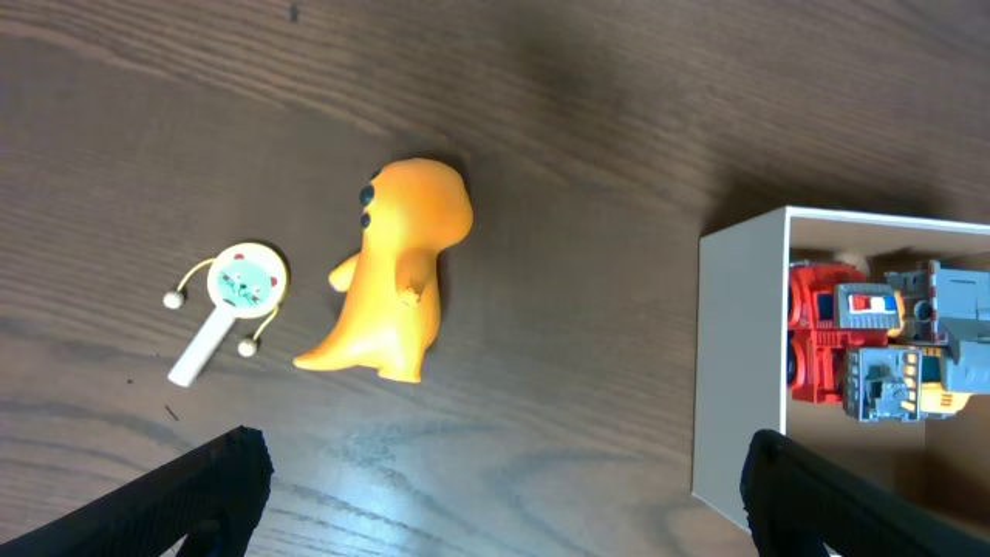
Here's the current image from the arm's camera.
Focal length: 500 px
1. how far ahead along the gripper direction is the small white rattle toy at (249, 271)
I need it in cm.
23.2 cm
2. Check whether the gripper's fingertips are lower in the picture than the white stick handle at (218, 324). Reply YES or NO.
YES
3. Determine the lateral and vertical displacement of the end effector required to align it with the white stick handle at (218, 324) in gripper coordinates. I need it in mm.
Left by 185 mm, then down by 99 mm
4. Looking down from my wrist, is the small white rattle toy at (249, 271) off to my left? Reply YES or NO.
YES
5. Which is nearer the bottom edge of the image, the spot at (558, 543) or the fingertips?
The spot at (558, 543)
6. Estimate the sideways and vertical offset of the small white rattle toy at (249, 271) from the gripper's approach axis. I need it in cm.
Left by 16.7 cm, then down by 7.1 cm
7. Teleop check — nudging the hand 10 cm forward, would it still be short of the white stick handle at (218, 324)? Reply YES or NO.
YES
